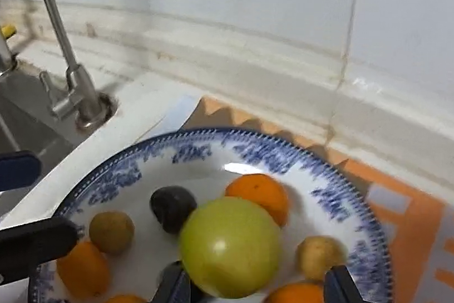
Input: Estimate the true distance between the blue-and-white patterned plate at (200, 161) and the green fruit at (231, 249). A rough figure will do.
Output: It's about 11 centimeters.
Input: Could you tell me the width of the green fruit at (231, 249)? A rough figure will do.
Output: 5 centimeters wide.
